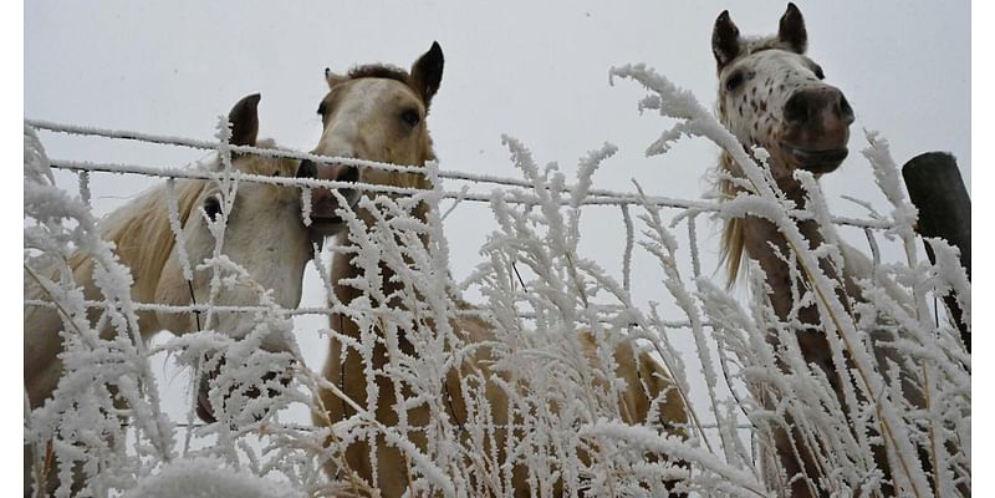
Question: How big is the depth gap between point <156, 232> and the wooden fence post near <942, 212>?
Options: 16 cm | 67 cm | 136 cm | 33 cm
Answer: 33 cm

Question: Say how far the wooden fence post near <942, 212> is from point <156, 232>.
Options: 353 cm | 177 cm | 250 cm | 499 cm
Answer: 177 cm

Question: Find the distance between point <266, 254> and the camera.
Options: 615 cm | 217 cm | 129 cm | 365 cm
Answer: 217 cm

Question: Quick check: how far is point <266, 254> from point <828, 123>?
Options: 263 cm | 61 cm | 127 cm | 30 cm
Answer: 127 cm

Question: Work out how far point <828, 123> is from the camera's viewpoint.
Options: 223 cm | 445 cm | 56 cm | 112 cm
Answer: 223 cm

